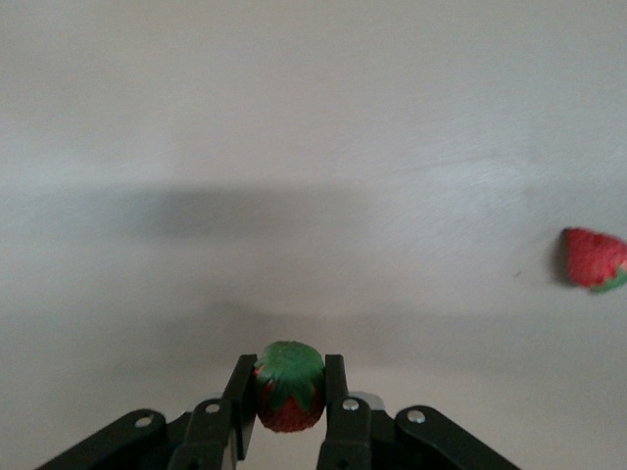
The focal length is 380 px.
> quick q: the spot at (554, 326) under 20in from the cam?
Yes.
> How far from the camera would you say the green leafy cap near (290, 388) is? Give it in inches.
The green leafy cap near (290, 388) sits about 5.2in away.
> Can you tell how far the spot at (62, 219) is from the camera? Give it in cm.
It's 22.4cm away.
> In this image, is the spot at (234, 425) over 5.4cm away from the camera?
Yes.
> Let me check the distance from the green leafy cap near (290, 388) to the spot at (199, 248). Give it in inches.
I get 4.6in.
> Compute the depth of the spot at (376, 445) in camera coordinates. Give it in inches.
I'd estimate 4.1in.
